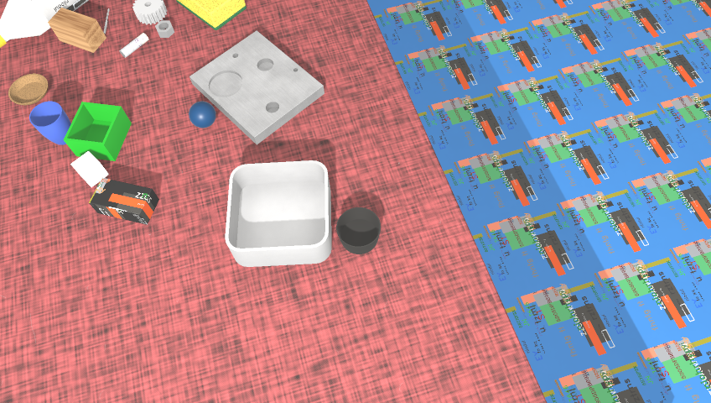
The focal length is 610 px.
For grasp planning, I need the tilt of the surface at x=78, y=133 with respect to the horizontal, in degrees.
90

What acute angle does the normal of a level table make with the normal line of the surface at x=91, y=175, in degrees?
89

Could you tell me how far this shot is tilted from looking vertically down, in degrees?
29

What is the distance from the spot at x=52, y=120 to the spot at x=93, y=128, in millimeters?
59

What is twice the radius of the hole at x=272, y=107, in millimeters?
21

